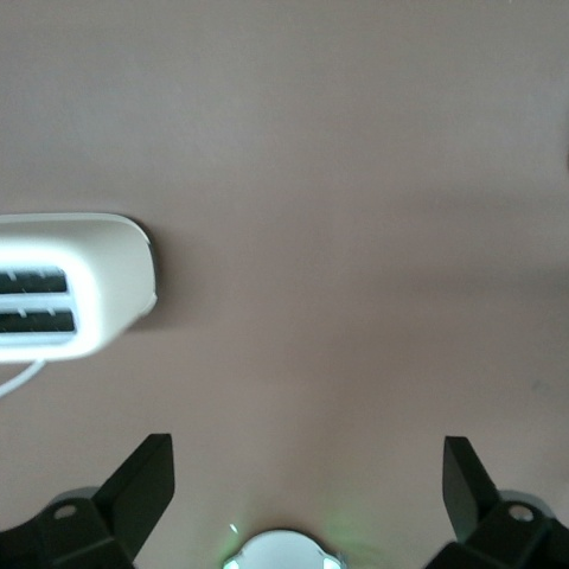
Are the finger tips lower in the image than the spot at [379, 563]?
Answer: No.
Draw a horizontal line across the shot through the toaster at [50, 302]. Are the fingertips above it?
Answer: No.
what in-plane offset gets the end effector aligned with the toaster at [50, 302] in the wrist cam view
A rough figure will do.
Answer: 28 cm left, 2 cm up.
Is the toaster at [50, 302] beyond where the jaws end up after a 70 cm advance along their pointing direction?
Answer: No.
